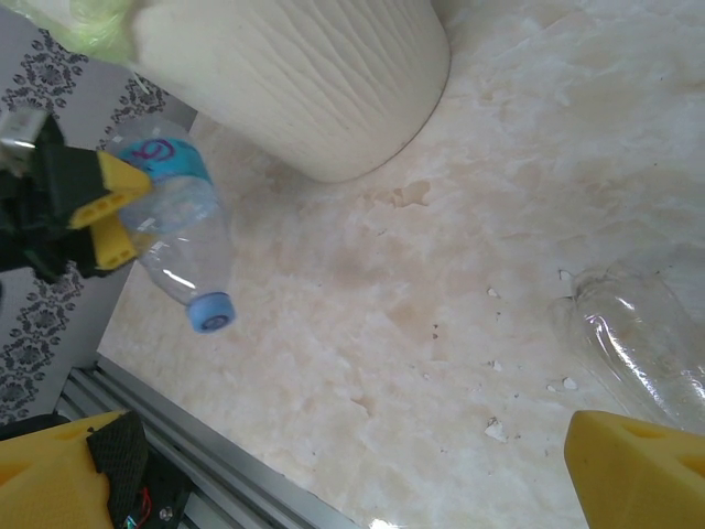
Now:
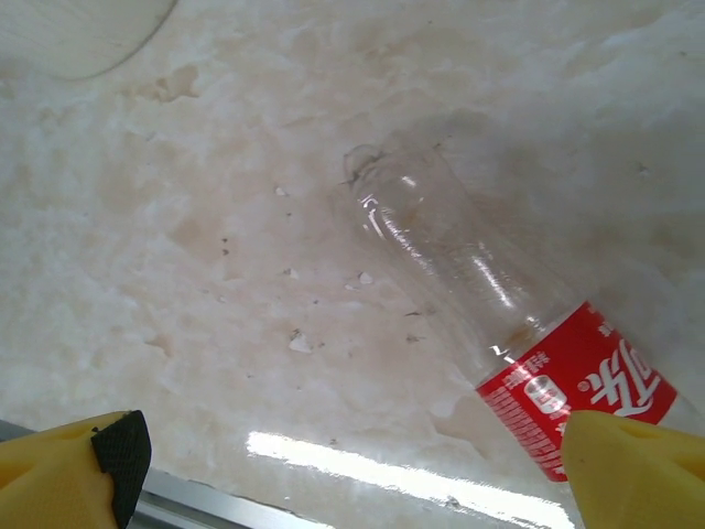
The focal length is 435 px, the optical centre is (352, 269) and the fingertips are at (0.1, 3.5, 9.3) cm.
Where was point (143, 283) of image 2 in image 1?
[358, 349]
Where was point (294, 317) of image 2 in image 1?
[493, 406]
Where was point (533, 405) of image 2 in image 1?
out of view
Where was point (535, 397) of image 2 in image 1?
out of view
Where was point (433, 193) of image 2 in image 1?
[651, 316]
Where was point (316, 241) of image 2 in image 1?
[523, 341]
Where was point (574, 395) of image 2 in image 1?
out of view
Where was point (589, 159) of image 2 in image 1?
out of view
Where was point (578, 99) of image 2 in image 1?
out of view
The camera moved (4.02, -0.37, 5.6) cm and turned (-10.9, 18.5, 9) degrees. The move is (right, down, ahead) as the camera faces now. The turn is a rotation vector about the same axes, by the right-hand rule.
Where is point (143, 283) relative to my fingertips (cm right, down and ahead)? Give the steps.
Same point in image 1: (358, 349)
Lens distortion: small
With the camera's turn undone = (358, 349) rotated by (10.9, -18.5, -9) degrees = (221, 276)
Shift in x = 221 − 143 = 78 px
Pixels from centre = 221 − 352 = -131 px
Depth = (focal length × move right − pixels from centre × move ahead) ÷ shift = (435 × 4.02 − (-131) × 5.6) ÷ 78 = (1748.7 − (-733.6)) ÷ 78 = 2482.3 ÷ 78 = 31.8 cm
Right of the camera = (x − centre x) × depth ÷ focal length = (143 − 352) × 31.8 ÷ 435 = -15.3 cm
Down from the camera = (y − centre y) × depth ÷ focal length = (283 − 269) × 31.8 ÷ 435 = 1.0 cm
Offset = (right, down, depth) − fingertips = (-15.3, 1.0, 31.8) − (0.1, 3.5, 9.3) = (-15.4, -2.5, 22.5) cm
Between the fingers? no
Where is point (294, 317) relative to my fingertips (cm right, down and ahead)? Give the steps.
Same point in image 1: (493, 406)
Lens distortion: small
With the camera's turn undone = (493, 406) rotated by (10.9, -18.5, -9) degrees = (357, 303)
Shift in x = 357 − 294 = 63 px
Pixels from centre = 357 − 352 = 5 px
Depth = (focal length × move right − pixels from centre × move ahead) ÷ shift = (435 × 4.02 − 5 × 5.6) ÷ 63 = (1748.7 − 28) ÷ 63 = 1720.7 ÷ 63 = 27.3 cm
Right of the camera = (x − centre x) × depth ÷ focal length = (294 − 352) × 27.3 ÷ 435 = -3.6 cm
Down from the camera = (y − centre y) × depth ÷ focal length = (317 − 269) × 27.3 ÷ 435 = 3.0 cm
Offset = (right, down, depth) − fingertips = (-3.6, 3.0, 27.3) − (0.1, 3.5, 9.3) = (-3.7, -0.5, 18.0) cm
Between the fingers? no
